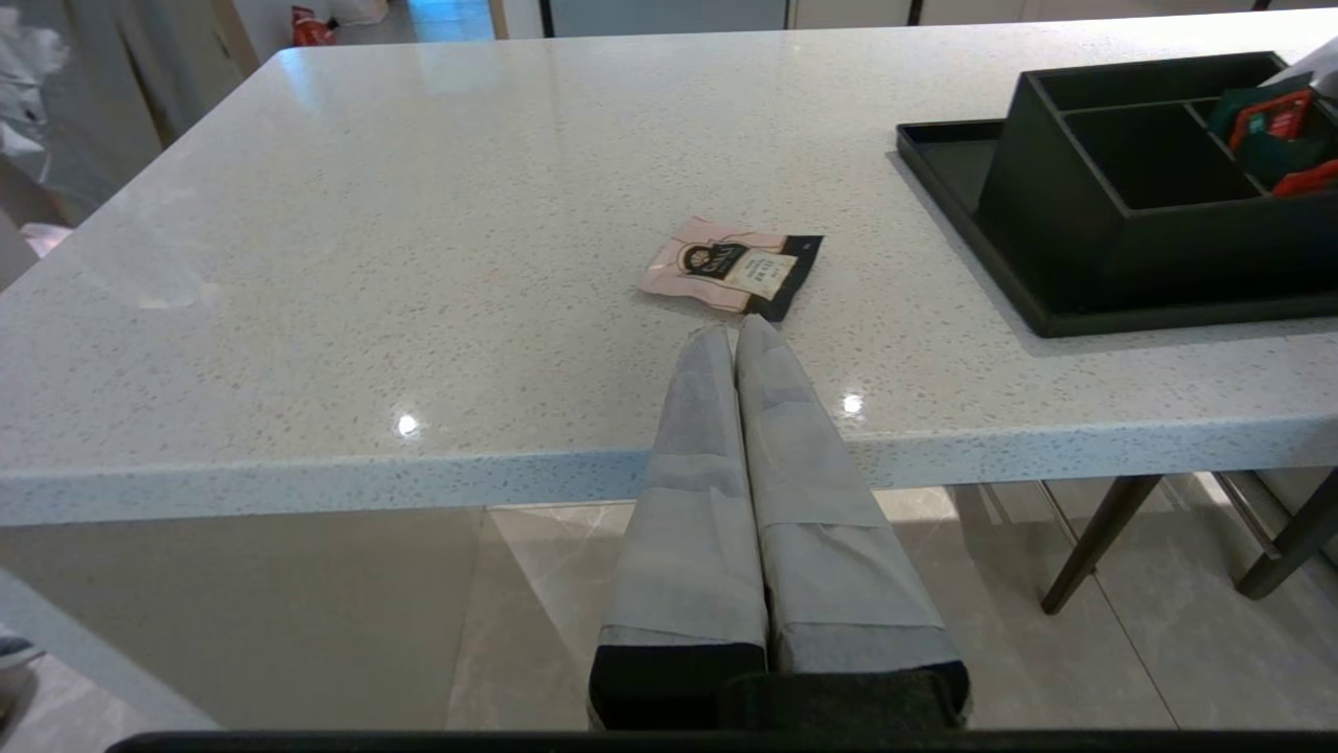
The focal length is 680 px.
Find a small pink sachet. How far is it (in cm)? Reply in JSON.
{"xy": [732, 268], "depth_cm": 40.1}
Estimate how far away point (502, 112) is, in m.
0.589
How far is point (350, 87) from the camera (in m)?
0.636
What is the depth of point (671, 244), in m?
0.424
